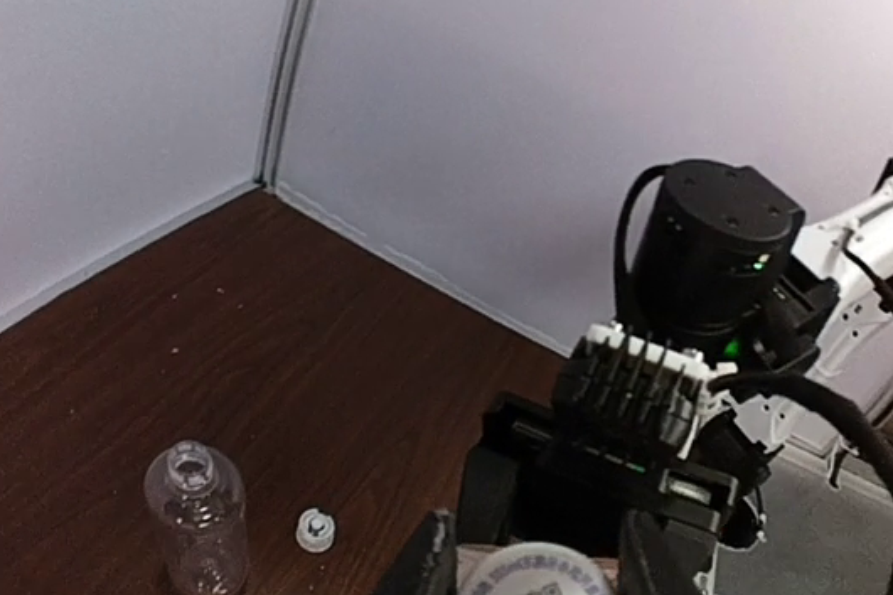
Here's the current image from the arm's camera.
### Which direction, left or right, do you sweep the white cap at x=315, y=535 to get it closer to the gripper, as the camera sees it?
Right

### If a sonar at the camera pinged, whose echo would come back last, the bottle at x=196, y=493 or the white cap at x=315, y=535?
The white cap

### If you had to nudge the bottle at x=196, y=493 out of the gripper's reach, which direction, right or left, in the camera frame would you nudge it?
Left

